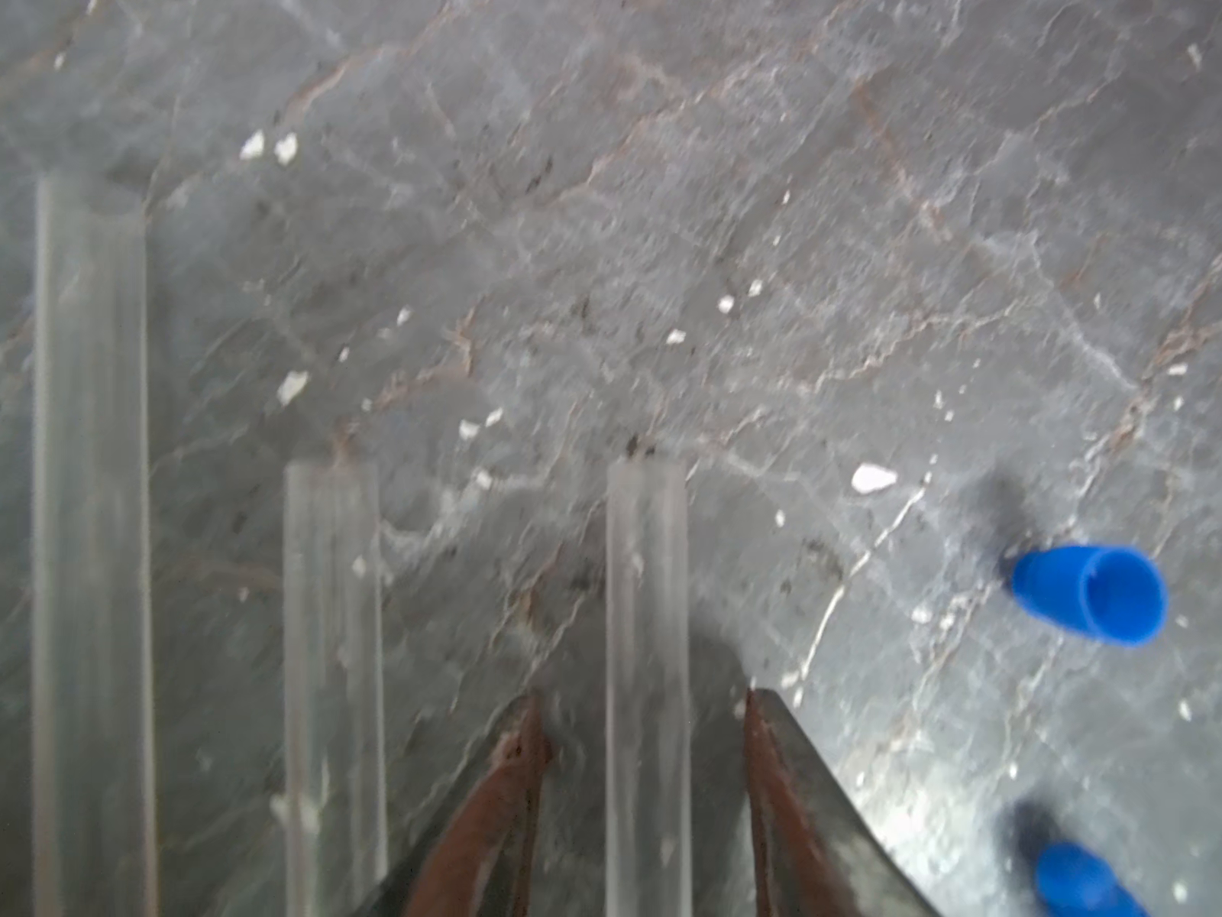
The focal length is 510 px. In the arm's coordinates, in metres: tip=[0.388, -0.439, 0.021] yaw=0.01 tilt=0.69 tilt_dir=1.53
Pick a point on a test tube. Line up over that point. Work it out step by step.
Test tube: at (649, 797)
Where the gripper would land: (640, 723)
Offset right in the image ≈ 0.001 m
Offset up in the image ≈ -0.012 m
Image right, in the arm's axes = (cos(yaw), sin(yaw)) = (cos(0.01), sin(0.01)) = (1.000, 0.010)
Image up, in the arm's axes = (-sin(yaw), cos(yaw)) = (-0.010, 1.000)
Move = offset right · image right + offset up · image up = 0.001 · (1.000, 0.010) + (-0.012) · (-0.010, 1.000) = (0.001, -0.012) m
Goal = tip + move = (0.388, -0.439) + (0.001, -0.012) = (0.389, -0.451) m
Distance to move = √(0.001² + (-0.012)²) = 0.012 m
Lined up before the move (within 0.02 m)? 0.012 < 0.02, so yes
